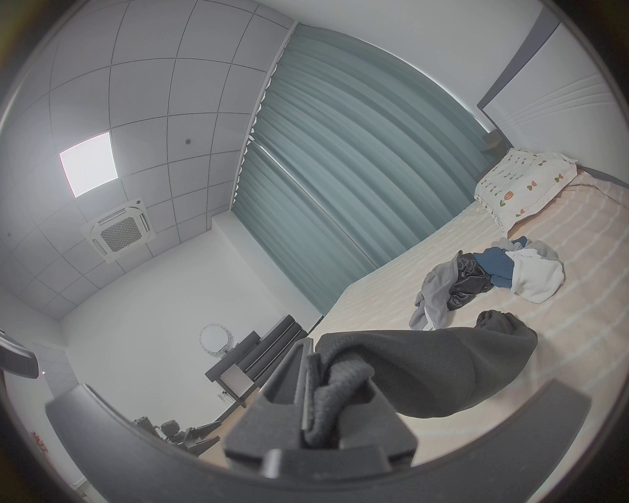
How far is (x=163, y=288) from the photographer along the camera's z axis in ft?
7.691

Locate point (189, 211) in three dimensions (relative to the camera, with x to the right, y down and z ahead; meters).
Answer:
(-2.109, -0.690, 2.423)

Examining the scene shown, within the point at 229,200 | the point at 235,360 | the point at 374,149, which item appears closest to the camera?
the point at 374,149

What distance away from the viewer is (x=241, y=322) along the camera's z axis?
2720mm

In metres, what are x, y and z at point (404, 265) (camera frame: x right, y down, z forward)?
(0.644, 0.096, 1.116)

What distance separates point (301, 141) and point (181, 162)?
1552 millimetres

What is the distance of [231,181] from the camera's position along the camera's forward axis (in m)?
2.663

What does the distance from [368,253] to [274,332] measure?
1.927 meters

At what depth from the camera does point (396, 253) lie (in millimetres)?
1727

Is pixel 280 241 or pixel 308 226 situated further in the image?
pixel 280 241

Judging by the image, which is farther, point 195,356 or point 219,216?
point 219,216

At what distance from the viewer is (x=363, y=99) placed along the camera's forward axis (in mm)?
1179

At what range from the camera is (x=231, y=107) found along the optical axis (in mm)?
1544

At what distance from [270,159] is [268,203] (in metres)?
0.665

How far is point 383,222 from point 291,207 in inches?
49.68

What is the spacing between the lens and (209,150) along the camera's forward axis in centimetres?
184.2

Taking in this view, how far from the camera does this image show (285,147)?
74.23 inches

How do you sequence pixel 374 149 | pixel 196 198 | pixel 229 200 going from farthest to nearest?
pixel 229 200, pixel 196 198, pixel 374 149

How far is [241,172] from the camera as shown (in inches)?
102.07

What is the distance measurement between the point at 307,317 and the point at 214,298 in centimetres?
172.6

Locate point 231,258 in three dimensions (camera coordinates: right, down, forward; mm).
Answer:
(-1639, 132, 3164)

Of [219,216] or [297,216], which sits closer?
[297,216]

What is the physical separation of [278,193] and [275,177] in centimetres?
23.6
